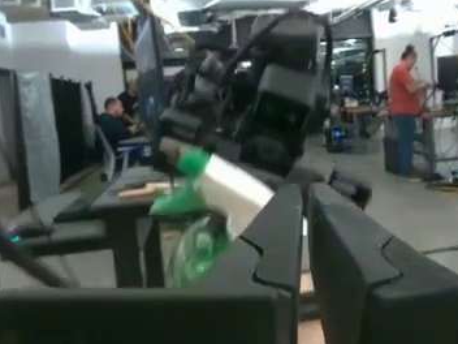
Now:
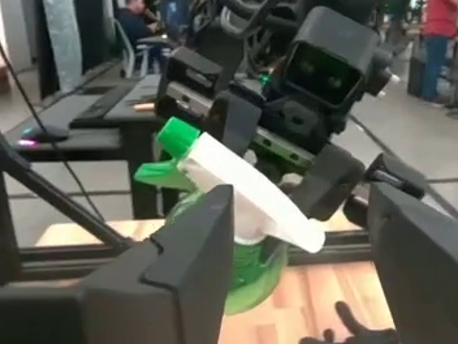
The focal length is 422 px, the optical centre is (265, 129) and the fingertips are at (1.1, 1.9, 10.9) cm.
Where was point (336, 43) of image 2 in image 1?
[288, 88]
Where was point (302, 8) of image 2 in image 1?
[254, 70]
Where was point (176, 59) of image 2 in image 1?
[165, 118]
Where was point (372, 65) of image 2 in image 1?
[316, 100]
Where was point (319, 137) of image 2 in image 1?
[286, 162]
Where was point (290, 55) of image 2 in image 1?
[256, 102]
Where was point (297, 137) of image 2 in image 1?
[270, 164]
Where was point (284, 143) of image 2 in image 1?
[261, 171]
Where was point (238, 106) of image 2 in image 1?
[223, 144]
